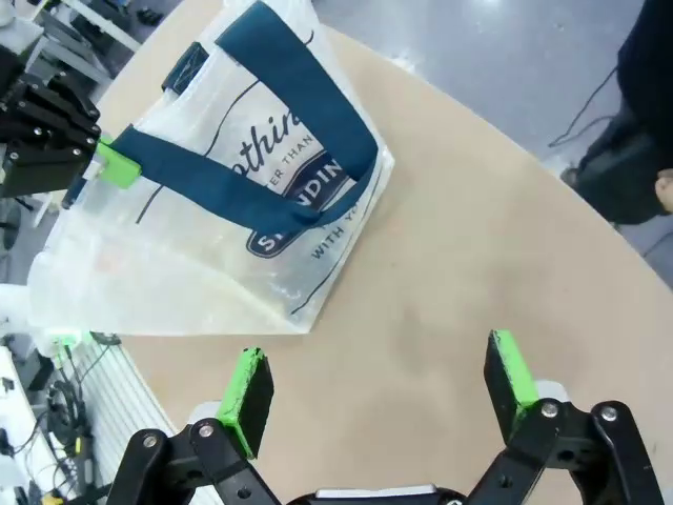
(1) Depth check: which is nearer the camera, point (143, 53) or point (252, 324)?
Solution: Point (252, 324)
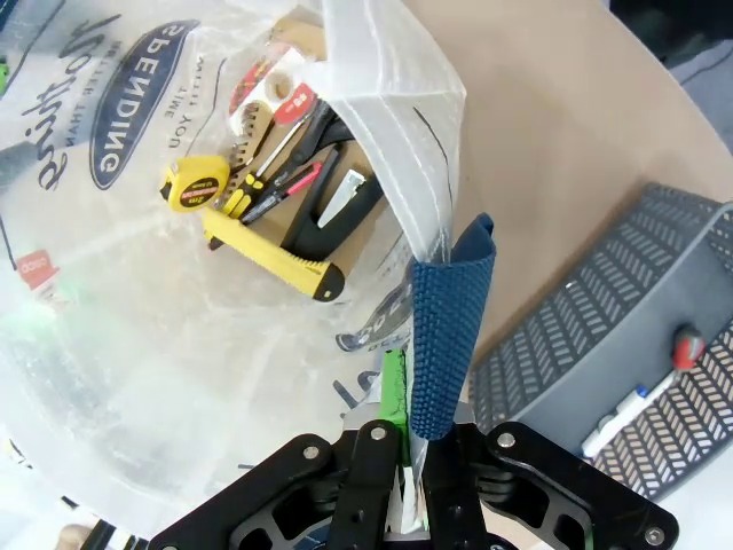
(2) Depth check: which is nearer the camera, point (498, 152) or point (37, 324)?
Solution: Point (37, 324)
